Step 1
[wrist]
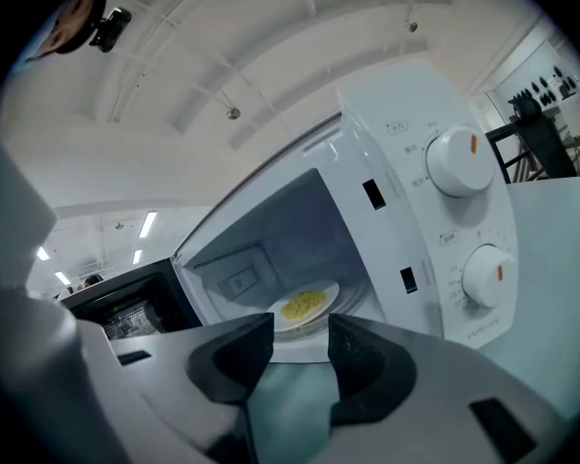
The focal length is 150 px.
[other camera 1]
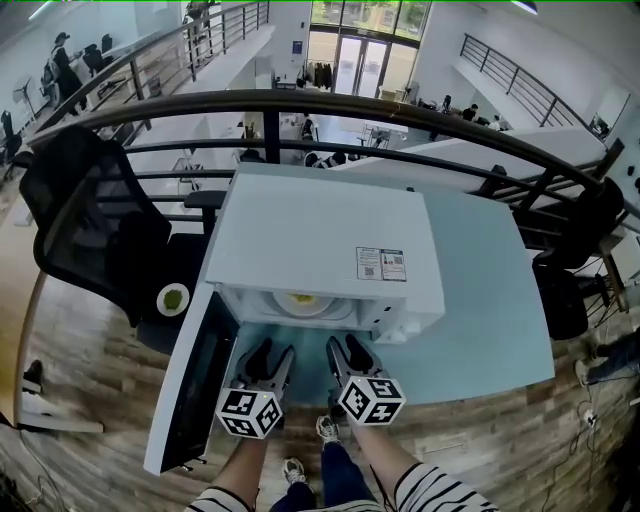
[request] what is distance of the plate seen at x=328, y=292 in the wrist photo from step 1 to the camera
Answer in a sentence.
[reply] The z-distance from the camera to the plate seen at x=328, y=292 in the wrist photo from step 1 is 24.2 cm.
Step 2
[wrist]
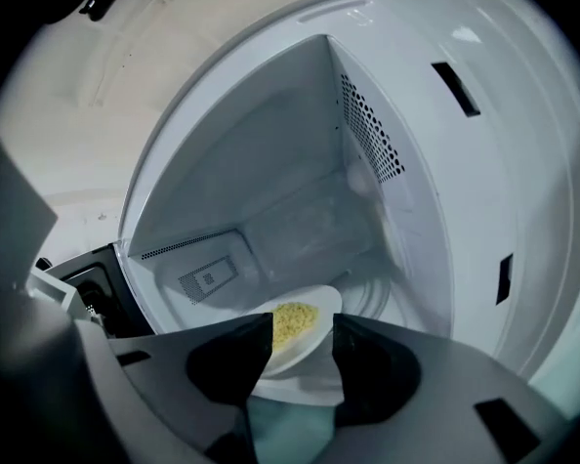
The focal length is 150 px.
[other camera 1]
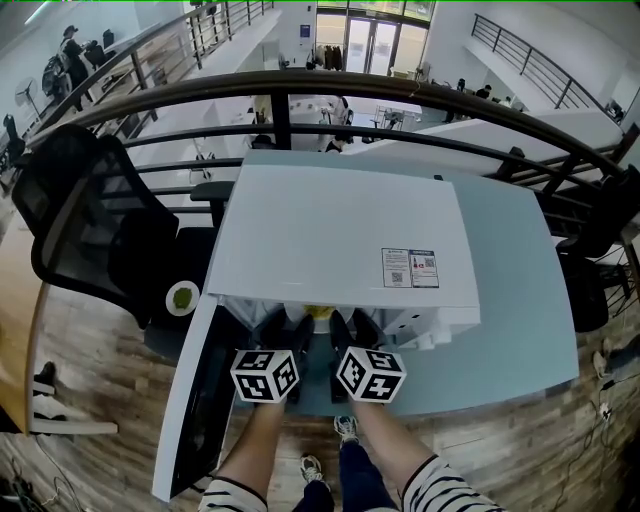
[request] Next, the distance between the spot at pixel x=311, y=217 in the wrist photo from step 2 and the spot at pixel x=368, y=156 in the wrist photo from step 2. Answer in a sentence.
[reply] From the spot at pixel x=311, y=217 in the wrist photo from step 2 to the spot at pixel x=368, y=156 in the wrist photo from step 2 it is 24.0 cm.
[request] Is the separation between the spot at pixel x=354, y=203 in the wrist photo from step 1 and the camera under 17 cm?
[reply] yes
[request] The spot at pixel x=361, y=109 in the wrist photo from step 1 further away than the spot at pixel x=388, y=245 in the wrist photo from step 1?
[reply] no
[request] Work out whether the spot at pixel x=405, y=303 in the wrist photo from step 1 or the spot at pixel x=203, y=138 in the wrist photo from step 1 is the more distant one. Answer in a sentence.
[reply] Depth comparison of the spot at pixel x=405, y=303 in the wrist photo from step 1 and the spot at pixel x=203, y=138 in the wrist photo from step 1: the farther is the spot at pixel x=203, y=138 in the wrist photo from step 1.
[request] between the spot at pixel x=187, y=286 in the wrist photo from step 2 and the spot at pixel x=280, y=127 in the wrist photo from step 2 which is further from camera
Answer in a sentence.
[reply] Of the pair the spot at pixel x=187, y=286 in the wrist photo from step 2 and the spot at pixel x=280, y=127 in the wrist photo from step 2, the one farther out is the spot at pixel x=187, y=286 in the wrist photo from step 2.
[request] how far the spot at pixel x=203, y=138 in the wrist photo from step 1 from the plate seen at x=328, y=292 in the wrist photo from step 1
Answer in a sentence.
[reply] Taking depth into account, the spot at pixel x=203, y=138 in the wrist photo from step 1 and the plate seen at x=328, y=292 in the wrist photo from step 1 are 362.9 cm apart.
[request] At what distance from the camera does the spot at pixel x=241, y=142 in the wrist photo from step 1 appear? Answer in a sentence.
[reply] The camera's distance to the spot at pixel x=241, y=142 in the wrist photo from step 1 comes out to 328.4 cm.
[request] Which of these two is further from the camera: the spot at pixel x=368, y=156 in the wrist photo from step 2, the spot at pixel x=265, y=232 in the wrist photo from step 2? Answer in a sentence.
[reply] For the spot at pixel x=368, y=156 in the wrist photo from step 2 versus the spot at pixel x=265, y=232 in the wrist photo from step 2, the deeper object is the spot at pixel x=265, y=232 in the wrist photo from step 2.
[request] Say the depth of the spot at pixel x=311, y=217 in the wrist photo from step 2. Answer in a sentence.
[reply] Relative to the camera, the spot at pixel x=311, y=217 in the wrist photo from step 2 sits at a depth of 32.3 cm.
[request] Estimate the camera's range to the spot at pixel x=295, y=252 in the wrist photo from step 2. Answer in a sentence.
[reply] In camera coordinates, the spot at pixel x=295, y=252 in the wrist photo from step 2 has a depth of 35.6 cm.
